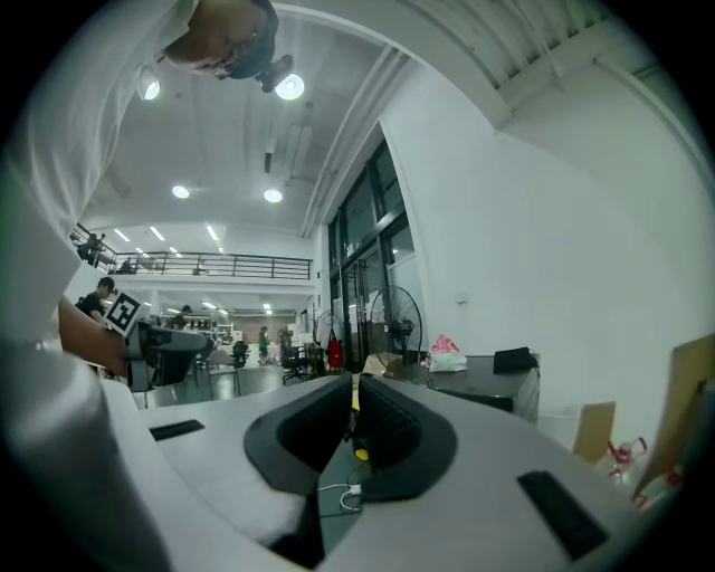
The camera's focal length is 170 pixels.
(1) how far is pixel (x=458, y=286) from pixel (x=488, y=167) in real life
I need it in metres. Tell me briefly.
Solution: It's about 1.00 m.
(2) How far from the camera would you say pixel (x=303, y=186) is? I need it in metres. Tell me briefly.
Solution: Depth: 4.47 m.
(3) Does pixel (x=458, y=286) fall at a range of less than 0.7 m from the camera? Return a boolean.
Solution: False
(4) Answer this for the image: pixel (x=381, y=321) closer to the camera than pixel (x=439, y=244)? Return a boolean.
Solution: False
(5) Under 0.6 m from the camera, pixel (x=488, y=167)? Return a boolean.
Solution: False
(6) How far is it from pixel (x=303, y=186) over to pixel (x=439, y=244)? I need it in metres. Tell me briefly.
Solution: I'd say 4.73 m.
